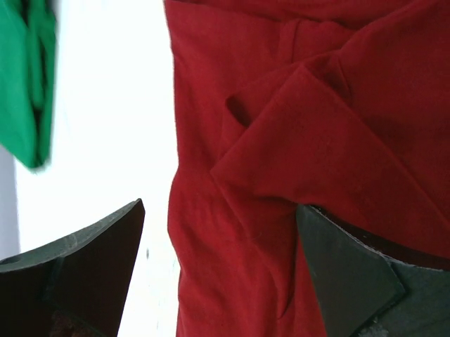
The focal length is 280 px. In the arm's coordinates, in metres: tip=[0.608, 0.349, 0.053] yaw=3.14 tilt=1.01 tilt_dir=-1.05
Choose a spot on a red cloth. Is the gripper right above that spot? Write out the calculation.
Red cloth: pixel (311, 101)
Spot straight below the gripper: (226, 206)
Gap right in the image: about 0.048 m
Gap up in the image: about 0.052 m
Image right, in the arm's axes = (cos(yaw), sin(yaw)) = (cos(3.14), sin(3.14)) = (-1.000, 0.002)
Image up, in the arm's axes = (-sin(yaw), cos(yaw)) = (-0.002, -1.000)
Move = gap right * image right + gap up * image up = 0.048 * (-1.000, 0.002) + 0.052 * (-0.002, -1.000) = (-0.048, -0.052) m
New position = tip + move = (0.608, 0.349) + (-0.048, -0.052) = (0.560, 0.297) m
Distance to move = sqrt((-0.048)^2 + (-0.052)^2) = 0.071 m
Lined up (within 0.02 m)? 0.071 >= 0.02, so no
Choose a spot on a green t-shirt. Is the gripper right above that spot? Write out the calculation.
Green t-shirt: pixel (27, 26)
Spot straight below the gripper: (226, 206)
Gap right in the image: about -0.286 m
Gap up in the image: about 0.182 m
Image right, in the arm's axes = (cos(yaw), sin(yaw)) = (cos(3.14), sin(3.14)) = (-1.000, 0.002)
Image up, in the arm's axes = (-sin(yaw), cos(yaw)) = (-0.002, -1.000)
Move = gap right * image right + gap up * image up = -0.286 * (-1.000, 0.002) + 0.182 * (-0.002, -1.000) = (0.286, -0.183) m
New position = tip + move = (0.608, 0.349) + (0.286, -0.183) = (0.894, 0.166) m
Distance to move = sqrt(0.286^2 + (-0.183)^2) = 0.340 m
Lined up (within 0.02 m)? 0.340 >= 0.02, so no
